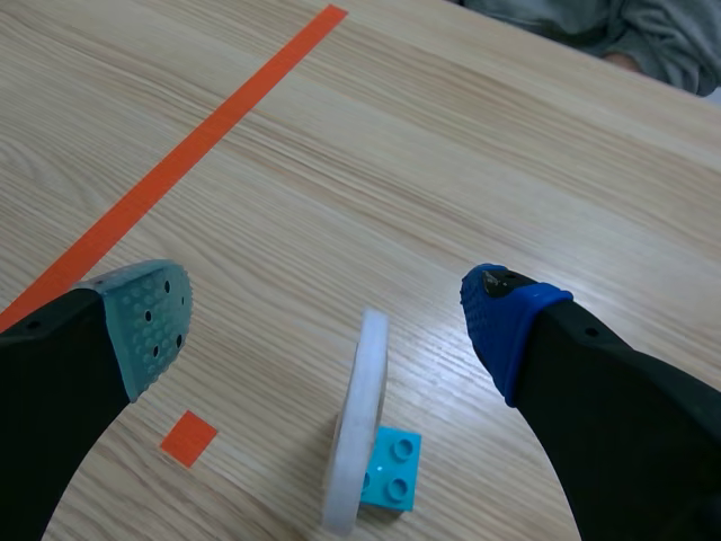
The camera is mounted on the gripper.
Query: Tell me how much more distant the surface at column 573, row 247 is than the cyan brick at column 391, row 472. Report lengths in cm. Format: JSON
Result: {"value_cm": 9}
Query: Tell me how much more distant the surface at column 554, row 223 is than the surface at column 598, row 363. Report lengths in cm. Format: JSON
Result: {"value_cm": 21}
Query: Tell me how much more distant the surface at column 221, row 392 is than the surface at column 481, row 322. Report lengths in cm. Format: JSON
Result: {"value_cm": 10}
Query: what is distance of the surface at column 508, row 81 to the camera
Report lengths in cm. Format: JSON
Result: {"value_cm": 35}
